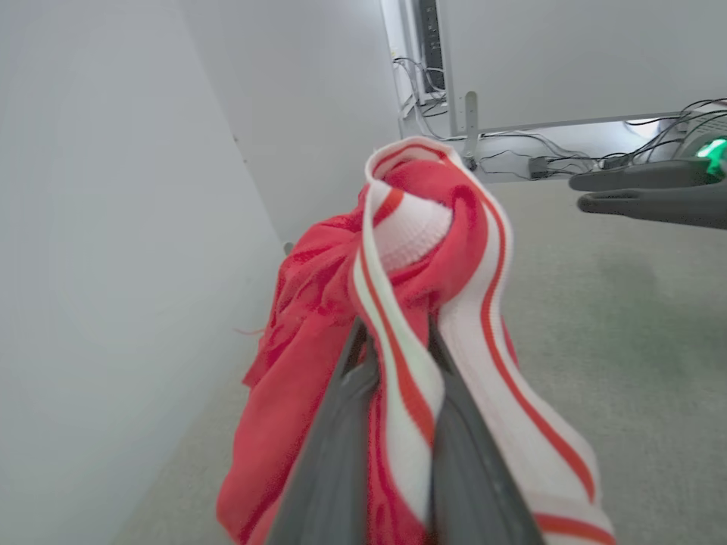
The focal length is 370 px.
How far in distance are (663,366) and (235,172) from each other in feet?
1.60

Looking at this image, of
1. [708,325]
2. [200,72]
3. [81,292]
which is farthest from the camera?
[200,72]

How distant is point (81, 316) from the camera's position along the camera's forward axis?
34.1 cm

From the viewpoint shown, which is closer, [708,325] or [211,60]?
[708,325]

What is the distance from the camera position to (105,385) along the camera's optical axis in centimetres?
36.1

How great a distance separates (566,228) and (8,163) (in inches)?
19.85

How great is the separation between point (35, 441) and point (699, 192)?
532 mm

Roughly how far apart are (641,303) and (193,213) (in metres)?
0.46

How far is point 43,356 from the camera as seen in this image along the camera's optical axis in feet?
1.04

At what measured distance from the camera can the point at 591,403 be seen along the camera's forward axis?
23.4 centimetres

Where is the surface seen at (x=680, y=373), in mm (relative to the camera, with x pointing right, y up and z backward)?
(217, -70, -237)

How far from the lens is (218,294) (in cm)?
47.2

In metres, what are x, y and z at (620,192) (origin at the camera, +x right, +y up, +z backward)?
(0.188, 0.058, -0.255)

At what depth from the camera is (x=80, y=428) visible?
344 mm

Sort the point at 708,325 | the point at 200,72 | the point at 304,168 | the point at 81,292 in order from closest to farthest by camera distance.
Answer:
the point at 708,325
the point at 81,292
the point at 200,72
the point at 304,168

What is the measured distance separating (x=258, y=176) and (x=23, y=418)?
0.35m

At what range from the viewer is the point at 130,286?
379 mm

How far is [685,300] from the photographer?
28.4cm

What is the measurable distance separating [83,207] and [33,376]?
0.14 meters

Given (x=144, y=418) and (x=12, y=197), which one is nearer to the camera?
(x=12, y=197)

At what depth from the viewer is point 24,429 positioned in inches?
12.07

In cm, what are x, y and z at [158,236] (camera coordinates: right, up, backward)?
(-21.1, 3.8, -40.2)

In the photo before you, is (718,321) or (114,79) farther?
(114,79)
